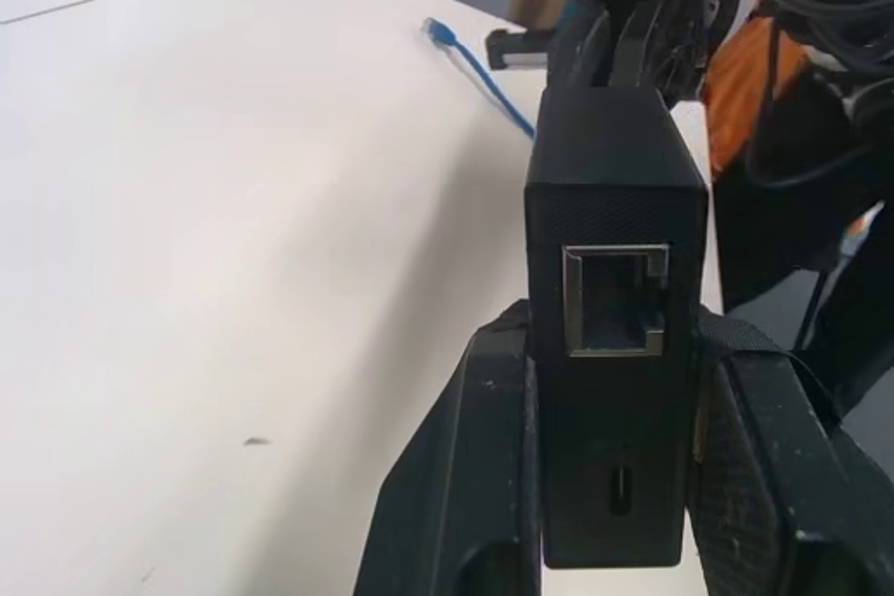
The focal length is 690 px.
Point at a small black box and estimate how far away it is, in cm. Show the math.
Position in the image: (615, 354)
Edges: (532, 325), (692, 325)
Size in the image = 692 - 532 = 160 px
True size ~ 1.8 cm
Depth = focal length * true size / size in the image = 690 * 1.8 / 160 = 7.8 cm
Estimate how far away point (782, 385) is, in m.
0.071
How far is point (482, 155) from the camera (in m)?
0.423
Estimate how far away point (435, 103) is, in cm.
45.3
